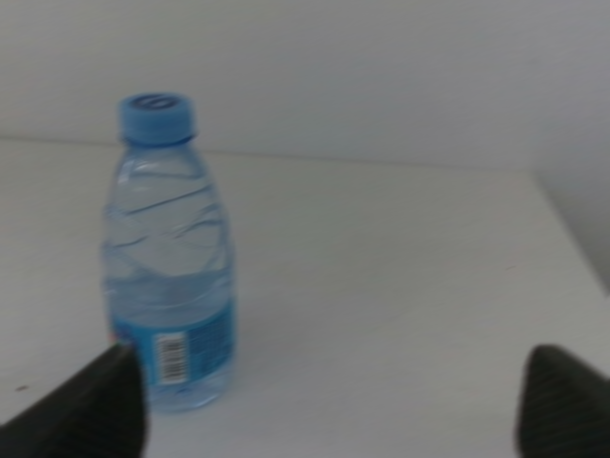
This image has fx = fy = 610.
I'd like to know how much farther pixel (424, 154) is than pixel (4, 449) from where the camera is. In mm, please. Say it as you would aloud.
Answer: Five hundred sixty-nine millimetres
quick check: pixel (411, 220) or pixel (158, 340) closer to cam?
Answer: Pixel (158, 340)
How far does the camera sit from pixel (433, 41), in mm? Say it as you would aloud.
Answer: Five hundred eighty-six millimetres
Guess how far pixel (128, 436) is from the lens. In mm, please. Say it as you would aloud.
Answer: One hundred seven millimetres
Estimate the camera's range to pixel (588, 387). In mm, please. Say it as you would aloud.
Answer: Ninety-seven millimetres
